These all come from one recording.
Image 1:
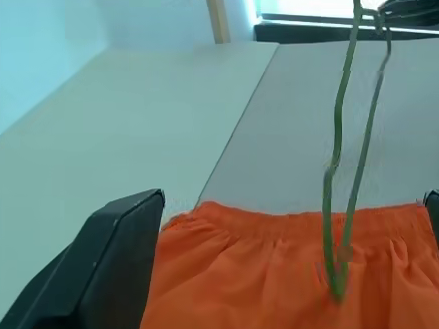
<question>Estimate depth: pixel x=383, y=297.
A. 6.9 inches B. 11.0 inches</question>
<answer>B. 11.0 inches</answer>
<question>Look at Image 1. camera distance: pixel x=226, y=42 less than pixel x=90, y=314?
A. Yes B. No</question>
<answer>B. No</answer>
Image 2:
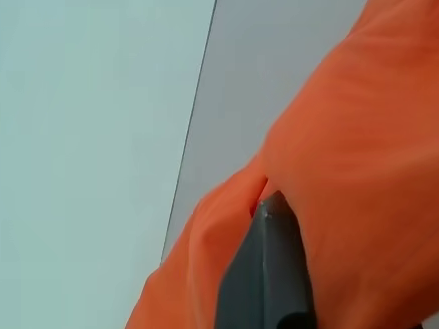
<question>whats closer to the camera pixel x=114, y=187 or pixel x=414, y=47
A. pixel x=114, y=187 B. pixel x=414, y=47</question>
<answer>B. pixel x=414, y=47</answer>
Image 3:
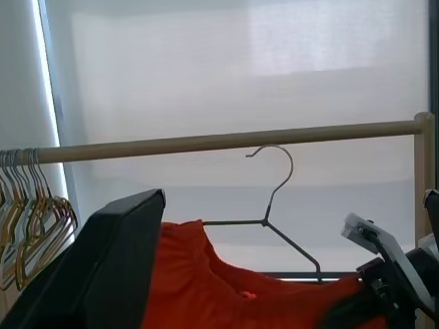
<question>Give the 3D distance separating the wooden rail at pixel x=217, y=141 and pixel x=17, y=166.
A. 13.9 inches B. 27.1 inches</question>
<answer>A. 13.9 inches</answer>
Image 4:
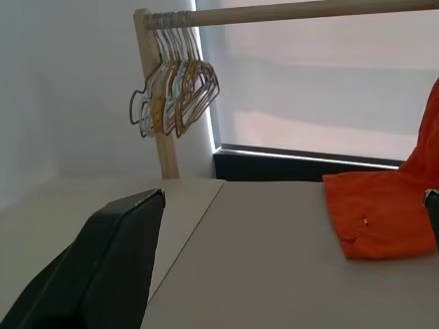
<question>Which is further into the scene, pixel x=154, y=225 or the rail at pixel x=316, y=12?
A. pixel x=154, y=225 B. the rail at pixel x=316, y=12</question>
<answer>B. the rail at pixel x=316, y=12</answer>
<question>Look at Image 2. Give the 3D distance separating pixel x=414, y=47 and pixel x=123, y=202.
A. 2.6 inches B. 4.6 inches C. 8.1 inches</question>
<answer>C. 8.1 inches</answer>
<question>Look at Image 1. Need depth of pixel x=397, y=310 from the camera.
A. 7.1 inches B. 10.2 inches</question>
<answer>B. 10.2 inches</answer>
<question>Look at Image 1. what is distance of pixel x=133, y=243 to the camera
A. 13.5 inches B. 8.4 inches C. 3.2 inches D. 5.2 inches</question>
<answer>C. 3.2 inches</answer>
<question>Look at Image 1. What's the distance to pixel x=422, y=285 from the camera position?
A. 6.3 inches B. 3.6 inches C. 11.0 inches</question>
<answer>C. 11.0 inches</answer>
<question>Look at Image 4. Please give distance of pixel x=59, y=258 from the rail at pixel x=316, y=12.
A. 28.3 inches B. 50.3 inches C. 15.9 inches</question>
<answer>A. 28.3 inches</answer>
